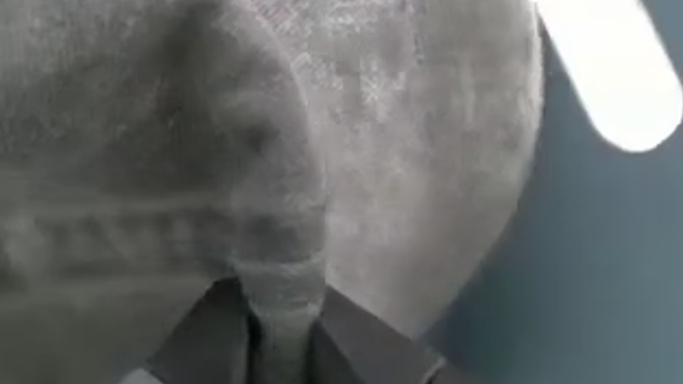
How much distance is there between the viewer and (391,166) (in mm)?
122

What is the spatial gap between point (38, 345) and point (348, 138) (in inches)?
2.36

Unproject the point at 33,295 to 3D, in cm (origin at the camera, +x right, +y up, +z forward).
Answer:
(-4.7, -1.6, 10.2)

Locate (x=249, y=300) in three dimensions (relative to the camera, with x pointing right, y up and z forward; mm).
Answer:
(-12, -14, 90)

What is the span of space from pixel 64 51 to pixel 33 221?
0.027 meters

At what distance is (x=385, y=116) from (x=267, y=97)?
0.123 ft

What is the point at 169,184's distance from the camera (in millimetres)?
97

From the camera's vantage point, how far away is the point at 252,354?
0.291 feet

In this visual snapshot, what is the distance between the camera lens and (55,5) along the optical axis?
0.277 feet

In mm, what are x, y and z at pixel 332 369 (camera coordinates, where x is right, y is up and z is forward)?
(-1, -21, 84)

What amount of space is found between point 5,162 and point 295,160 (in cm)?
4.1

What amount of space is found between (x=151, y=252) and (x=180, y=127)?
20 millimetres

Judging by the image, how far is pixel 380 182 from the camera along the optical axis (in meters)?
0.120

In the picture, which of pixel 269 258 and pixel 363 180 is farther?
pixel 363 180

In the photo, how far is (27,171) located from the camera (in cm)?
9.4

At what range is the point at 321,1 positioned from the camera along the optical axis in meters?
0.111

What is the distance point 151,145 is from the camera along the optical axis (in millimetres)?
95

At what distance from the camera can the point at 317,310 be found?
9.3 cm

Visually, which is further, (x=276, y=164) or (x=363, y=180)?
(x=363, y=180)
